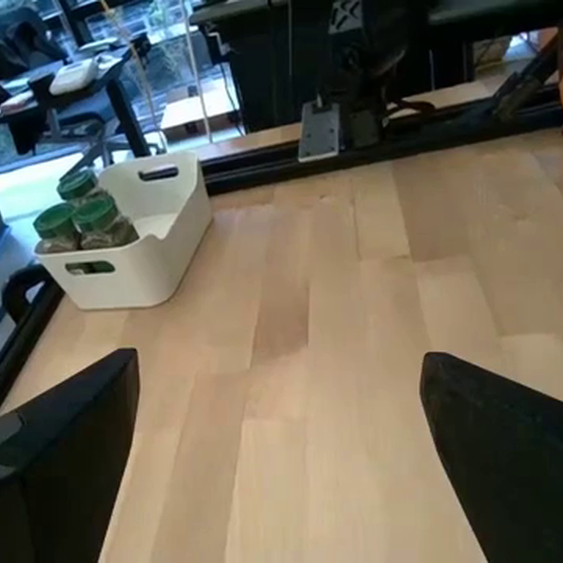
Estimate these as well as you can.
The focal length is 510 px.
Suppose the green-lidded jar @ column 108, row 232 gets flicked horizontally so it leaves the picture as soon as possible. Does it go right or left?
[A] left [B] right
A
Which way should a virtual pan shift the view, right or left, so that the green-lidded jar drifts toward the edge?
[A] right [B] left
A
